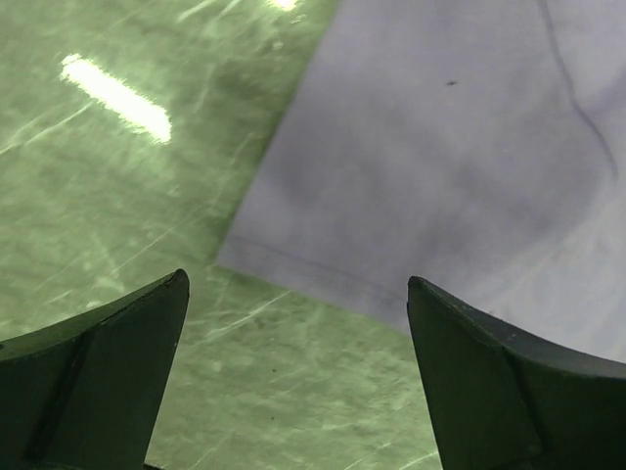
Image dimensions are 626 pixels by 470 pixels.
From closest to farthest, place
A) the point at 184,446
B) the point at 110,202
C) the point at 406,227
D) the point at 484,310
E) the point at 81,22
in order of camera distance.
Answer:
the point at 81,22 → the point at 110,202 → the point at 406,227 → the point at 484,310 → the point at 184,446

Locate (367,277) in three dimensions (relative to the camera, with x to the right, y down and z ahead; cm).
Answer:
(3.1, 2.2, 21.5)

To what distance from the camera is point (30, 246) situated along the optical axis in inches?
7.18

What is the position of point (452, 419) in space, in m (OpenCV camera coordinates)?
(0.037, 0.048, 0.101)

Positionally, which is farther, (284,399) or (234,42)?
(284,399)

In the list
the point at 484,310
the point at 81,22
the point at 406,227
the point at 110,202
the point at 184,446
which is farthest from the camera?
the point at 184,446

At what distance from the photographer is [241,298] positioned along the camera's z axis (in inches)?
8.32

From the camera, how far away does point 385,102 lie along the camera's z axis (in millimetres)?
173

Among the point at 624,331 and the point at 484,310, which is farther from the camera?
the point at 624,331

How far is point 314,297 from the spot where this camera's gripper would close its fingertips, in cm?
7.0

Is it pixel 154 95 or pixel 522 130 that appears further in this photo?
pixel 522 130

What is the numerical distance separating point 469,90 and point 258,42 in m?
0.097

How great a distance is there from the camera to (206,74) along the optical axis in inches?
6.25

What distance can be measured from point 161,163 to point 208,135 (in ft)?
0.082

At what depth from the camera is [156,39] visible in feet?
0.494

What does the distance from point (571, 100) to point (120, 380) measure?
0.221 m

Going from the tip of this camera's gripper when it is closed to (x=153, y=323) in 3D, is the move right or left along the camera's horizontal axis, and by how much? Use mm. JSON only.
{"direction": "left", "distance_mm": 43}

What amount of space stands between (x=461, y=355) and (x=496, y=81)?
0.451ft

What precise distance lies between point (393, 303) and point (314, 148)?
104mm

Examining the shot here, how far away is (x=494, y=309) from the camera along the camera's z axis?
0.239 meters

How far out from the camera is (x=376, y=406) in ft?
0.875

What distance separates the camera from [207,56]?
6.12 inches

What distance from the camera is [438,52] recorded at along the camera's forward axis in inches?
6.53

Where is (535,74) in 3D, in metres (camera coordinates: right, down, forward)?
(0.104, -0.075, 0.176)

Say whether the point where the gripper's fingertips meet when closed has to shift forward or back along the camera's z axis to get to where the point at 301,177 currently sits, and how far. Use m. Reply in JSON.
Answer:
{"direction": "forward", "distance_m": 0.035}

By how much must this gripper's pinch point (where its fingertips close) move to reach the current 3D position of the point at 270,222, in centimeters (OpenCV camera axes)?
(-1.5, -2.5, 4.4)

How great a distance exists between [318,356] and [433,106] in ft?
0.516
